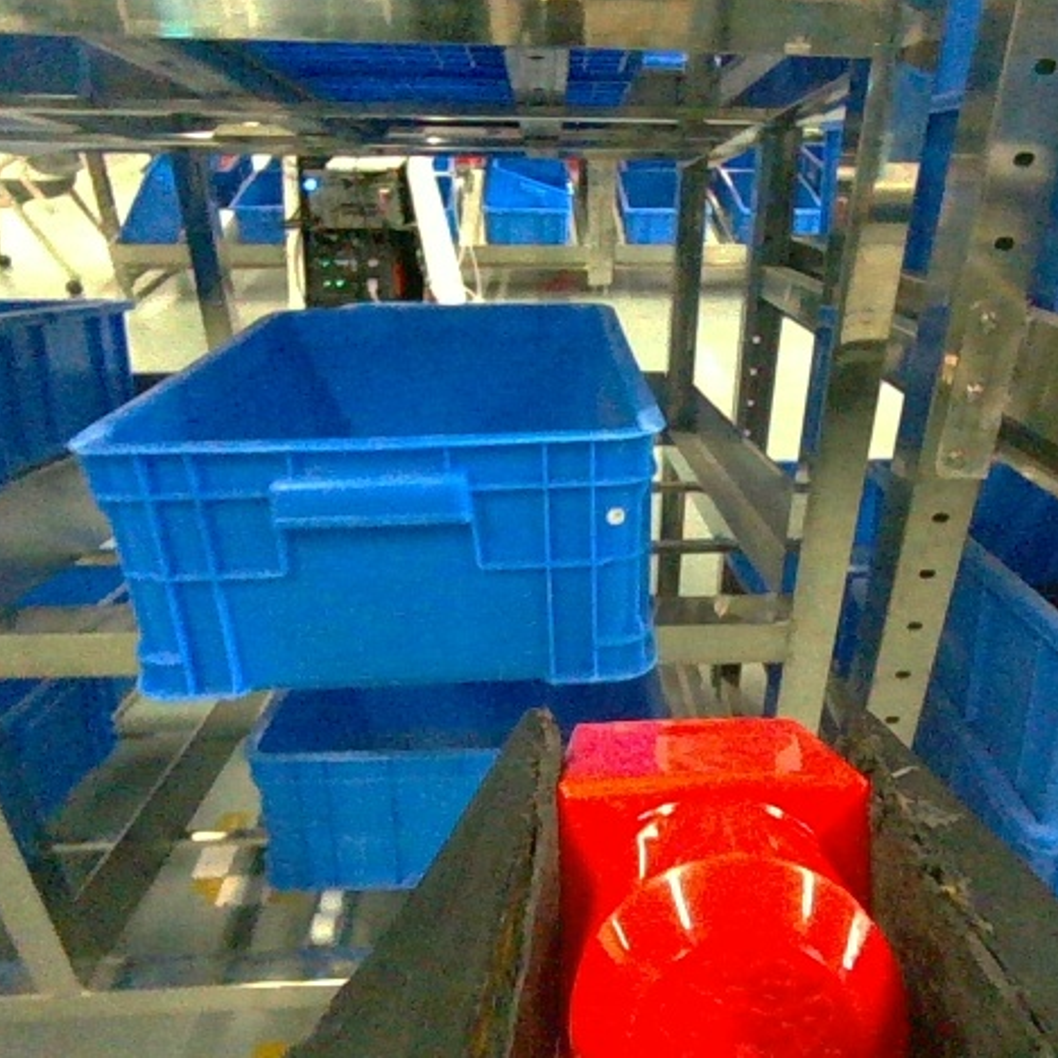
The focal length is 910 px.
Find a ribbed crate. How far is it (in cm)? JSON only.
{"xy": [389, 505], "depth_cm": 48.7}
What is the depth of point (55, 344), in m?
1.064
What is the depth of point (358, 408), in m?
0.867
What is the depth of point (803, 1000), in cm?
6.7
